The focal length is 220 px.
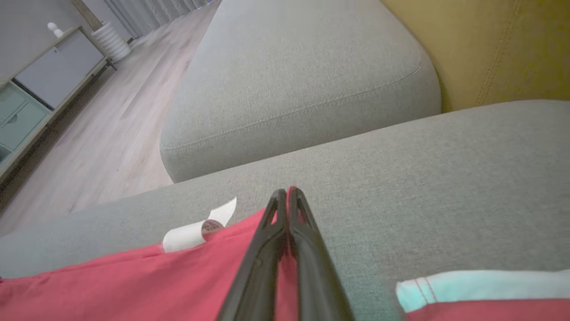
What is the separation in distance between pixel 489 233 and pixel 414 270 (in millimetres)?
59

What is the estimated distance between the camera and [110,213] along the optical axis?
1.040 feet

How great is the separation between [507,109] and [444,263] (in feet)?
0.645

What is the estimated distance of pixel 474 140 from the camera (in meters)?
0.202

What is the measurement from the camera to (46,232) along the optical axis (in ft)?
1.131

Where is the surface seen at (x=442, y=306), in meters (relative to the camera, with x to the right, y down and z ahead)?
(0.077, 0.063, 0.104)

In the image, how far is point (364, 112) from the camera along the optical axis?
349 mm

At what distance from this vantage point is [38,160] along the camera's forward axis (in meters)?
1.637

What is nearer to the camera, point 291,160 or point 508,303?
point 508,303

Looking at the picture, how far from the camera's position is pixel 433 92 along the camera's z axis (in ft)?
1.155

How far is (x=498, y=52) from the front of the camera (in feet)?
0.893

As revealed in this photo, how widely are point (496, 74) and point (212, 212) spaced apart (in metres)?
0.416

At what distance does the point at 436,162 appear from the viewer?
196 millimetres

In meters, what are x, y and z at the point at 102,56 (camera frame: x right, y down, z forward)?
(-1.931, -1.280, 2.226)

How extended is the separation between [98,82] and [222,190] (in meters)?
3.040

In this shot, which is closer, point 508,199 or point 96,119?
point 508,199

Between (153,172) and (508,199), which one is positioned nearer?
(508,199)

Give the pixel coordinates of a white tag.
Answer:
(196,230)
